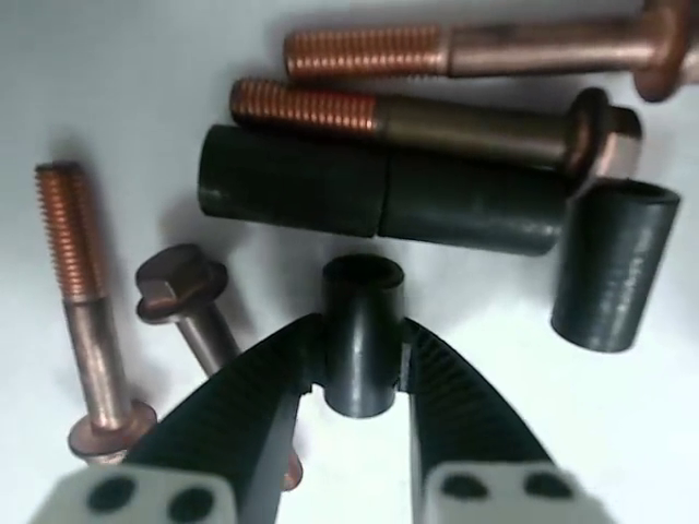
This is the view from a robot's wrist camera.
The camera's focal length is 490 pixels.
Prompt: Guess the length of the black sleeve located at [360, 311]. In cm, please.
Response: 3.8 centimetres

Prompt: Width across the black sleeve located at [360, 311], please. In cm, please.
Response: 1.7 centimetres

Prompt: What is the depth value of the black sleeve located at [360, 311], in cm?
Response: 10.5 centimetres

